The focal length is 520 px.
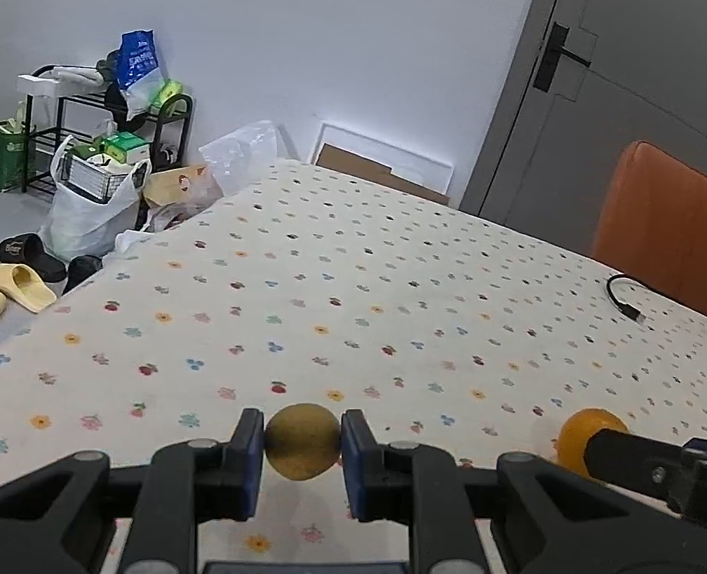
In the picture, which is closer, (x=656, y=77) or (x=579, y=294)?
(x=579, y=294)

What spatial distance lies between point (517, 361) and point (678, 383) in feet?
0.54

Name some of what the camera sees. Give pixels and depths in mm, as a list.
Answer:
- orange (574, 439): 218 mm
- flowered tablecloth (346, 308): 302 mm

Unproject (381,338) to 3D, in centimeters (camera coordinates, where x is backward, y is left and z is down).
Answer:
(-28.5, -1.6, 2.8)

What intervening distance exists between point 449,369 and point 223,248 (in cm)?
15.4

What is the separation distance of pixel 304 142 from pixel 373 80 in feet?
1.06

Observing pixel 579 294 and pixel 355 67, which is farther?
pixel 355 67

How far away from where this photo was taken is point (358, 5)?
1.52 meters

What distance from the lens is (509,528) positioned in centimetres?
8.5

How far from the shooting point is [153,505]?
0.243ft

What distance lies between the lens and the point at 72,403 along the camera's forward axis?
17.6 centimetres

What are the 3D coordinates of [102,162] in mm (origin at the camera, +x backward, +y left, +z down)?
(-1447, 764, -388)

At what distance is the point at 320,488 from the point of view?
0.600 feet

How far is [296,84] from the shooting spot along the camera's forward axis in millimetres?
1665

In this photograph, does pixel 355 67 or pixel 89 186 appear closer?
pixel 89 186

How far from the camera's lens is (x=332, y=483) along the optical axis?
187 millimetres

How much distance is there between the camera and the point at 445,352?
0.29m

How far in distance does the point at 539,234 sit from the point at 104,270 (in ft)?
5.47
